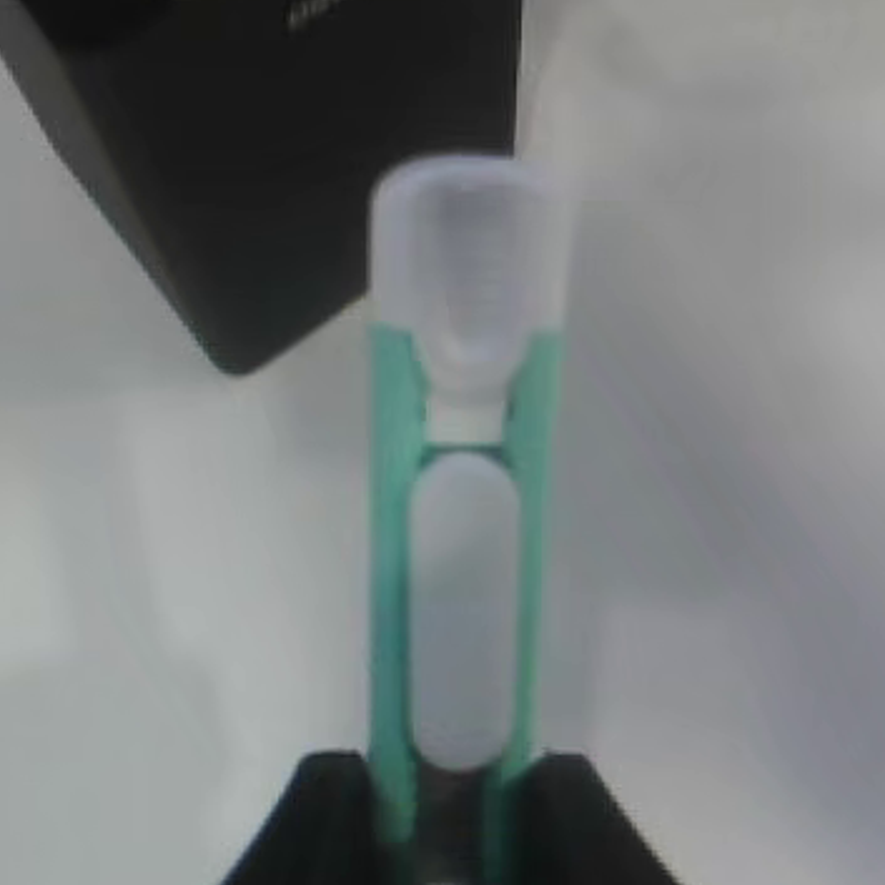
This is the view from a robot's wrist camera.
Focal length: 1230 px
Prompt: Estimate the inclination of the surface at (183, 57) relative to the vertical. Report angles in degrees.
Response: approx. 0°

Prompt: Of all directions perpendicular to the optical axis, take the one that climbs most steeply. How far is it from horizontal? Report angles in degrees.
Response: approx. 19°

